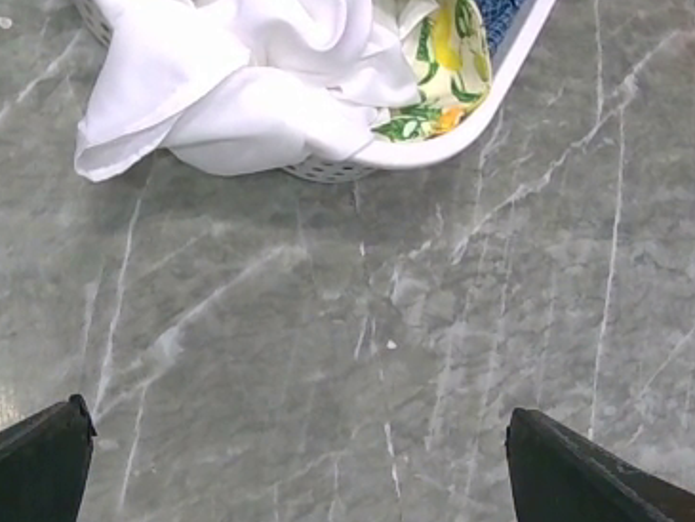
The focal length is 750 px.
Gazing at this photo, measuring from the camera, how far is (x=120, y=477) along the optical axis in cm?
33.2

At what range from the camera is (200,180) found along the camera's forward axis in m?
0.39

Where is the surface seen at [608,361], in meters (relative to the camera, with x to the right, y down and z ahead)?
(0.163, 0.063, 0.465)

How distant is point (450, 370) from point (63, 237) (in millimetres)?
216

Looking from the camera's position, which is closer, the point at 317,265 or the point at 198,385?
the point at 198,385

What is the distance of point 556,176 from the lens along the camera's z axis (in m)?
0.49

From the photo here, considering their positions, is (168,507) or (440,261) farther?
(440,261)

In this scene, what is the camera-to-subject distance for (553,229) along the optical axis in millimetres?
479

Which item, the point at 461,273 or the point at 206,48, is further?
the point at 461,273

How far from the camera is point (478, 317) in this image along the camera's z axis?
1.431 ft

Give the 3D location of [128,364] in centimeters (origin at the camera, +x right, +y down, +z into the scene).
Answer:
(-10.4, 4.9, 34.9)

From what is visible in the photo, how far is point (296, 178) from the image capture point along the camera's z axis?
416mm

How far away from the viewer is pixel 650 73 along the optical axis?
561 mm

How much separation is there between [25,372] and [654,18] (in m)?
0.51

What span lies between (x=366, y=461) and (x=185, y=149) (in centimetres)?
18.0

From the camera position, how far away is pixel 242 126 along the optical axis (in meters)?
0.32

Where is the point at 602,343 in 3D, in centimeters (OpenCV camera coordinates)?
(16.0, 5.2, 46.8)

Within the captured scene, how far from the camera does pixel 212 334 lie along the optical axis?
370mm

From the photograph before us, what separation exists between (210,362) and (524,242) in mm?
213

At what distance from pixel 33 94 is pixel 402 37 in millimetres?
182

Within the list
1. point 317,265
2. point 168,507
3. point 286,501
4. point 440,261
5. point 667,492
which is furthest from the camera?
point 440,261

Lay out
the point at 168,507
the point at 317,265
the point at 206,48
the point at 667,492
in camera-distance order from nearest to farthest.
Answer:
the point at 667,492 < the point at 206,48 < the point at 168,507 < the point at 317,265

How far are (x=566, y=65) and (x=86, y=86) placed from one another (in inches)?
12.60
